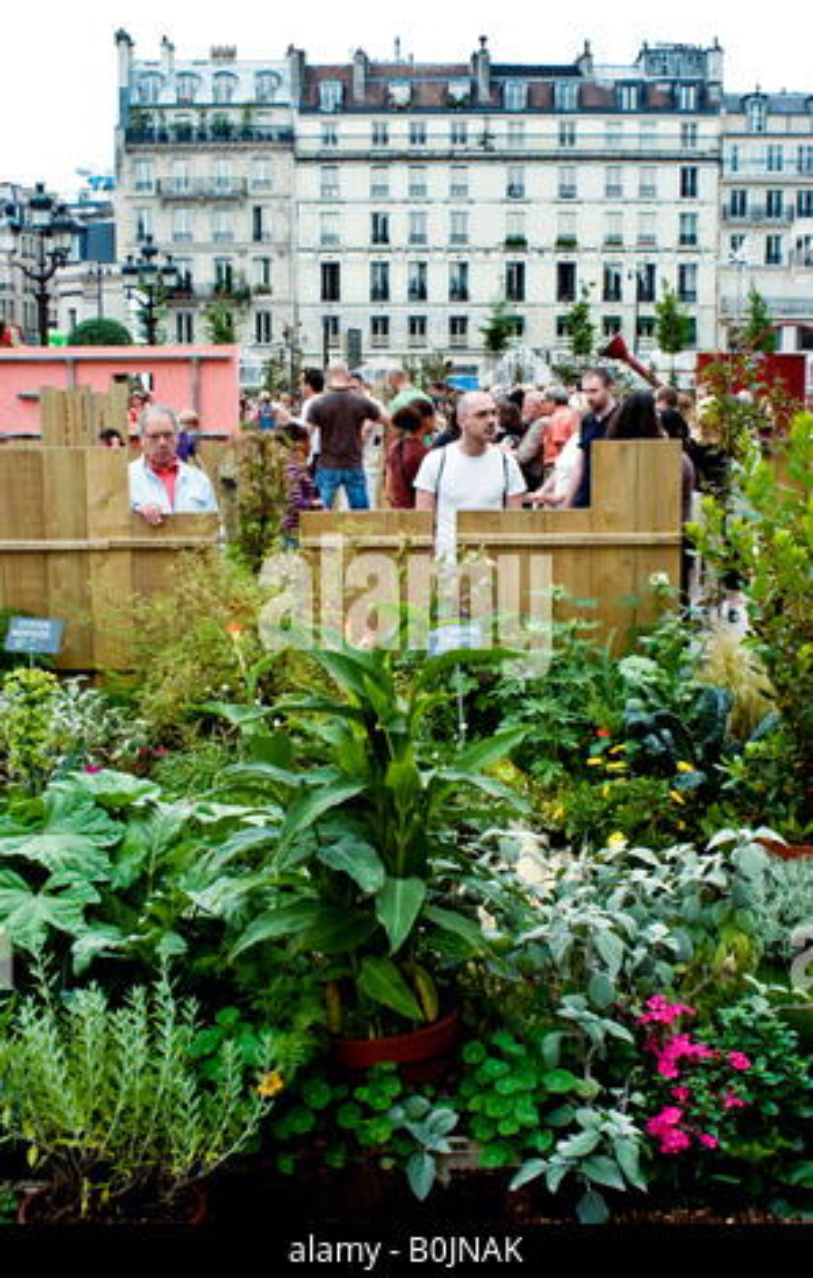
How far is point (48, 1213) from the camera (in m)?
2.691
